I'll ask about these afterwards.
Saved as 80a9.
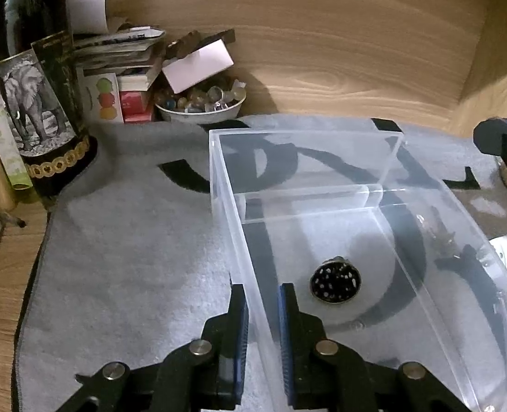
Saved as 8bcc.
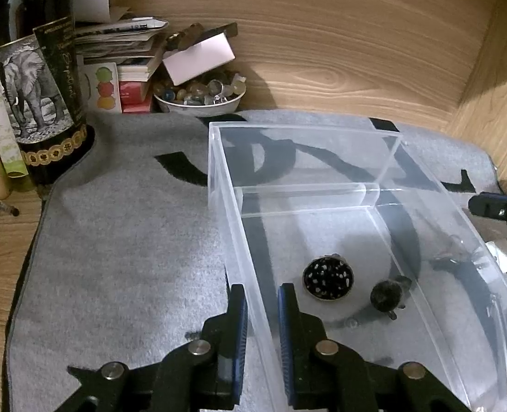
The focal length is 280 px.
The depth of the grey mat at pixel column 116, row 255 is 18 centimeters.
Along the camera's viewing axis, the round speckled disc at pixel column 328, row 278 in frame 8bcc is 18 centimeters out.
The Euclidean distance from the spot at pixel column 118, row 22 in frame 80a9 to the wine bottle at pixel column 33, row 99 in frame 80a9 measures 17 centimeters.
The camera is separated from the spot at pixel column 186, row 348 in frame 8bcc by 8 centimeters.
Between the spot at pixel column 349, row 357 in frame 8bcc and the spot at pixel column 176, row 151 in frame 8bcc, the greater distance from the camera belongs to the spot at pixel column 176, row 151 in frame 8bcc.
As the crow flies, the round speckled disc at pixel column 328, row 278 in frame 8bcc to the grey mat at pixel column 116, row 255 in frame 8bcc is 15 centimeters.
